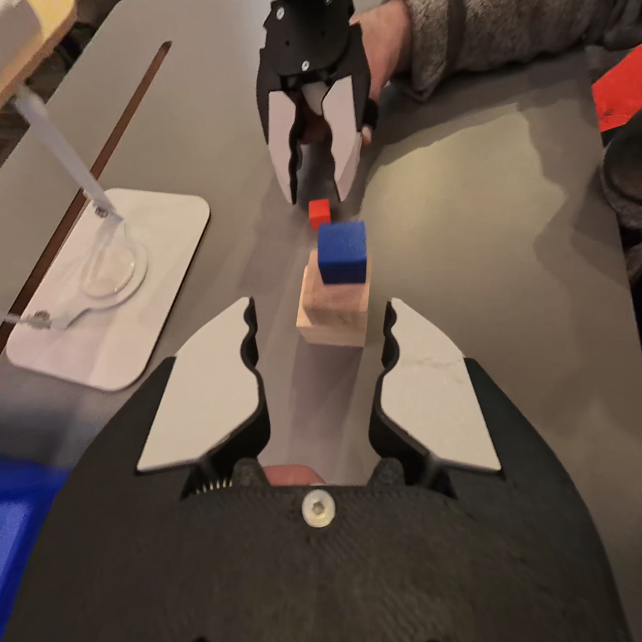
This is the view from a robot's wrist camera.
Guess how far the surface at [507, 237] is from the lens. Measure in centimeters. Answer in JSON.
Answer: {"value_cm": 25.2}
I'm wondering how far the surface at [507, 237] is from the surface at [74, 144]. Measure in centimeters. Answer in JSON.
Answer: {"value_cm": 57.1}
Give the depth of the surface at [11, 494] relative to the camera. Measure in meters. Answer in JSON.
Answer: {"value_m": 0.148}
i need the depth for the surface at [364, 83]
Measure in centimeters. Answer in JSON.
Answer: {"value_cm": 21.7}
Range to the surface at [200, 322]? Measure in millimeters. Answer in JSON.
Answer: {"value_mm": 264}
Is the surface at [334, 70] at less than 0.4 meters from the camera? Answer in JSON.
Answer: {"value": true}
